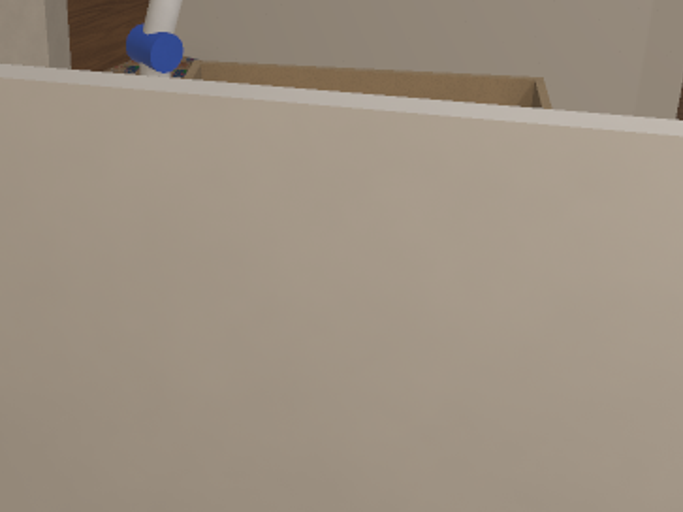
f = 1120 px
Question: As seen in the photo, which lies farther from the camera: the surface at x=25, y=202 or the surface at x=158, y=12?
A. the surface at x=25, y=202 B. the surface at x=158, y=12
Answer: B. the surface at x=158, y=12

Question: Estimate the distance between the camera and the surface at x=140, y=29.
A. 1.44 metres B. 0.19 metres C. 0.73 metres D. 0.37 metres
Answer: A. 1.44 metres

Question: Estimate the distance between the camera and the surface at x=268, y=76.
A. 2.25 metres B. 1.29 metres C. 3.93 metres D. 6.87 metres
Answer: B. 1.29 metres

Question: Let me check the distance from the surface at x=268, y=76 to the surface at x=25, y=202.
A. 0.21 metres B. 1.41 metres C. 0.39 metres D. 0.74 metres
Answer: D. 0.74 metres

